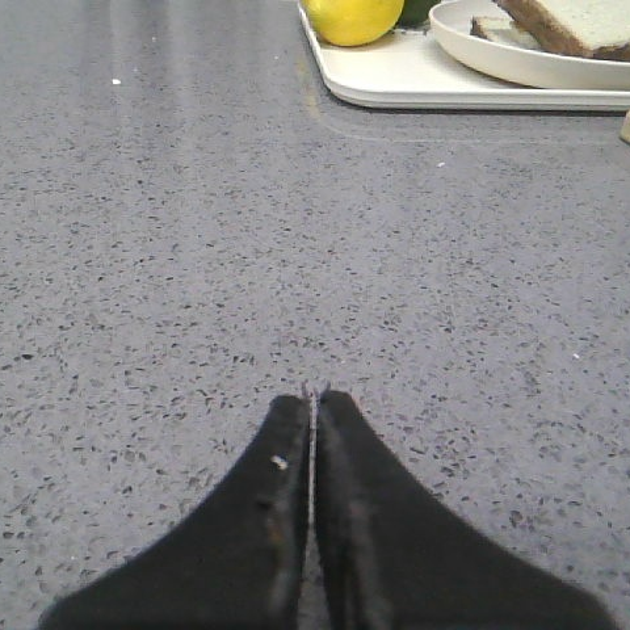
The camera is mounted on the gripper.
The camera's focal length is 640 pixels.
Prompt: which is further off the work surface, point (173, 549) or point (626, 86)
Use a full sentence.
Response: The one that's higher is point (173, 549).

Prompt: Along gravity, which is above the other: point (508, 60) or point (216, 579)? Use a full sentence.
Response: The one that's higher is point (216, 579).

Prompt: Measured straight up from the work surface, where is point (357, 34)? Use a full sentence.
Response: Measured up from the work surface, point (357, 34) is at 16 mm.

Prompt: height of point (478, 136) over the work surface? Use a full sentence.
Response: Relative to the work surface, the height of point (478, 136) is 0 mm.

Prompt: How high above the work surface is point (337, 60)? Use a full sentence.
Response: Relative to the work surface, the height of point (337, 60) is 0 mm.

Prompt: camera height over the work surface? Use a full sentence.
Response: The camera is 132 mm above the work surface.

